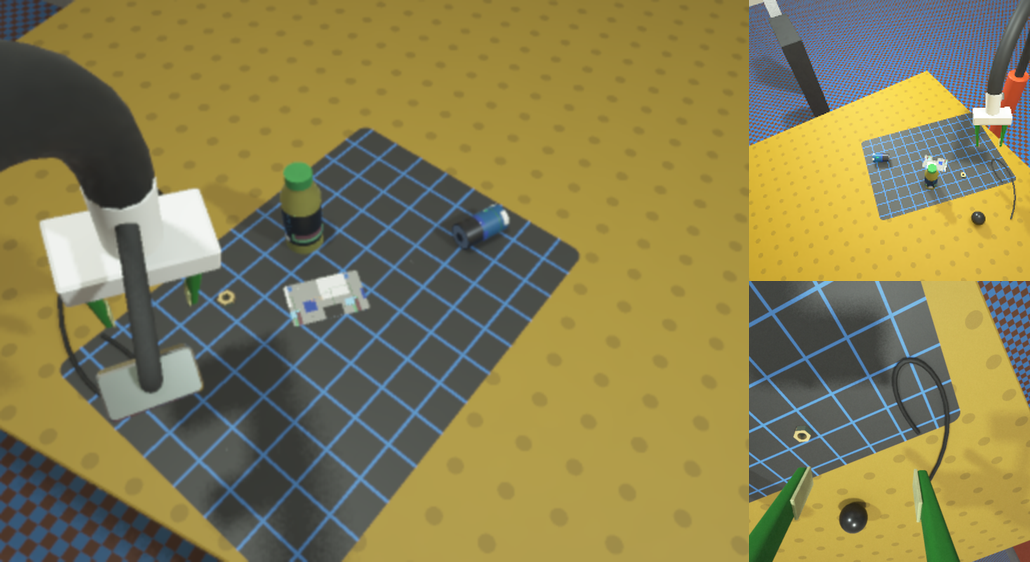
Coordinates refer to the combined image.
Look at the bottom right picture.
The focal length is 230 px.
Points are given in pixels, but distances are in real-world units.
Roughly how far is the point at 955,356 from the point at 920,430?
97 mm

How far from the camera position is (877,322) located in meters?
0.20

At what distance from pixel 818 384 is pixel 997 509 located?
0.39 m

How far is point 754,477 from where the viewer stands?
30.1cm

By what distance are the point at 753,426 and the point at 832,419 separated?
8.4 cm

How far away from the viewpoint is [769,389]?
0.23m

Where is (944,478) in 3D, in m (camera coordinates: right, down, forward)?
(0.083, 0.085, 0.348)

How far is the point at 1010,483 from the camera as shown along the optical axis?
379mm

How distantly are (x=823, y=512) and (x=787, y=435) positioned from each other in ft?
0.55

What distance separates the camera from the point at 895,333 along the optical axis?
0.21 m

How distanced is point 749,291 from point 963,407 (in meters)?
0.22

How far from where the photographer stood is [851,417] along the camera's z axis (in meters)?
0.26

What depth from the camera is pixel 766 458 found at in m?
0.28

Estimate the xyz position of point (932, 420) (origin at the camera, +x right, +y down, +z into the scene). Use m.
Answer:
(0.051, -0.001, 0.274)

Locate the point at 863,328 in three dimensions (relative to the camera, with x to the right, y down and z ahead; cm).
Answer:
(-2.2, -8.0, 20.0)

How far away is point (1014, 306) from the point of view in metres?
1.09

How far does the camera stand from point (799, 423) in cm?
25.5

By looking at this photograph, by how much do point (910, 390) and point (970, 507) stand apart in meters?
0.28
